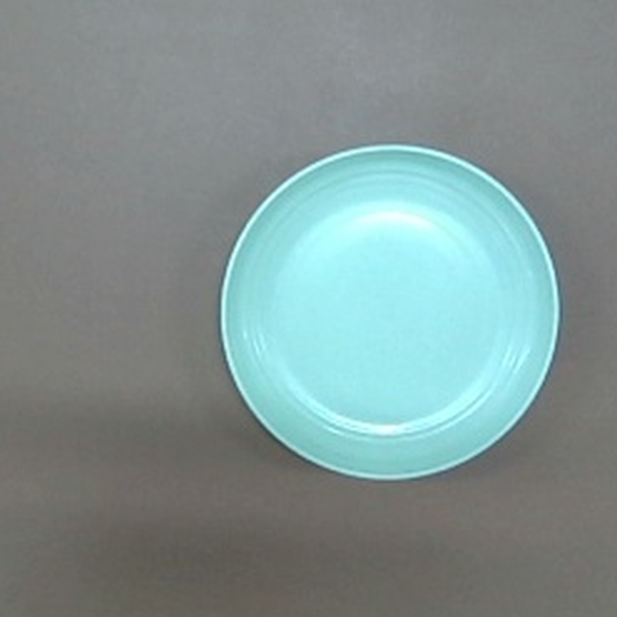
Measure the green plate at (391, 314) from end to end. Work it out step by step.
Real span ≈ 19.8 cm
Opposite edges: (270, 432), (509, 193)
Span in pixels = √((509 − 270)² + (432 − 193)²) = 338 px
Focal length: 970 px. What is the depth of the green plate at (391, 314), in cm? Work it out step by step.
Depth = focal length × real span ÷ span in pixels = 970 × 19.8 ÷ 338 = 56.8 cm
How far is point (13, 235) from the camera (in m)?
0.59
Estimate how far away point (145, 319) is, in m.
0.59
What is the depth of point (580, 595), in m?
0.61
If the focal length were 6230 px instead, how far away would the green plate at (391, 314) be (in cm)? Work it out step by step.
Depth = focal length × real span ÷ span in pixels = 6230 × 19.8 ÷ 338 = 365.0 cm
